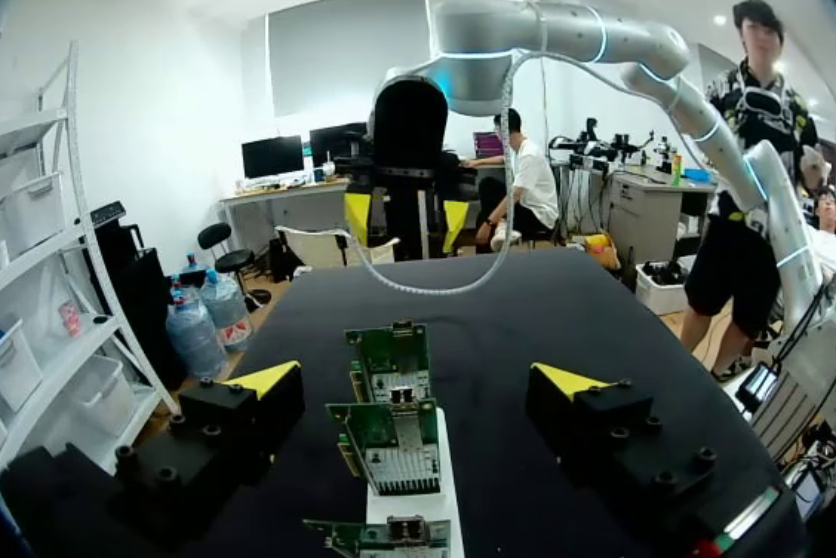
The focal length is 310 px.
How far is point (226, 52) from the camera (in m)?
2.144
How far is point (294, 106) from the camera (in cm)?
266.3
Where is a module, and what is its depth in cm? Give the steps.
Location: (390, 361)
Opposite edges: (352, 366), (429, 358)
Size in the image = √((429 - 352)² + (366 - 358)²) = 77 px
Physical size ≈ 6.3 cm
Depth = focal length · physical size / size in the image = 310 · 6.3 / 77 = 25.4 cm
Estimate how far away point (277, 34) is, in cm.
236.1
